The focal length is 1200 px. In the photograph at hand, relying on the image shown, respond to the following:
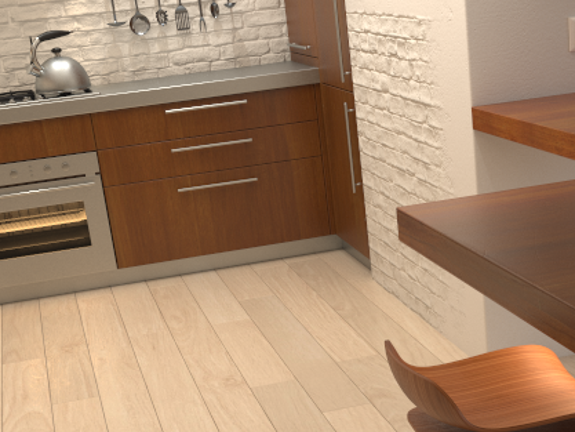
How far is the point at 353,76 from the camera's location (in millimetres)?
5464

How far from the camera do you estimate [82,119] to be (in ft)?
19.4

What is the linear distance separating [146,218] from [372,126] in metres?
1.37

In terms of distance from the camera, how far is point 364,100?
5.34 metres

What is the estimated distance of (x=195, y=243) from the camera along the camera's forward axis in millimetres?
6122

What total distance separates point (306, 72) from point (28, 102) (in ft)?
4.34

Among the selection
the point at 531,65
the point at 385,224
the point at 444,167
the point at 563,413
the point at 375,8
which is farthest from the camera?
the point at 385,224

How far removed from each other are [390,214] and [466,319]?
91cm

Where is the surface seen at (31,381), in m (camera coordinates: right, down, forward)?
(-1.00, 0.65, 4.75)

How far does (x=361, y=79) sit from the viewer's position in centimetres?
534

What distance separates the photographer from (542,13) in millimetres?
4057

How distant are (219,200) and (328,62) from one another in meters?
0.86

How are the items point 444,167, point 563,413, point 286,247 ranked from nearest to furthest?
1. point 563,413
2. point 444,167
3. point 286,247

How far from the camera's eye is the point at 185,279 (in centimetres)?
609

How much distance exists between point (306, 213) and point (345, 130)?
62 cm

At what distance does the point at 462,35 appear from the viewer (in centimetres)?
405

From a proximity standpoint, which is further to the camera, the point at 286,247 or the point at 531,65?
the point at 286,247

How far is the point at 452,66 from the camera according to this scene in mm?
4181

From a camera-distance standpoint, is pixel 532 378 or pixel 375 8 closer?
pixel 532 378

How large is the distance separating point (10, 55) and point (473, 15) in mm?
3094

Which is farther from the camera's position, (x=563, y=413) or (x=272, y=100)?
(x=272, y=100)

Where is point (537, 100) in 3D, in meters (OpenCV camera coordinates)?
(0.82, -0.37, 4.04)

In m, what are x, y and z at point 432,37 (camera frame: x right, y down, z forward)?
(0.51, -0.60, 4.35)
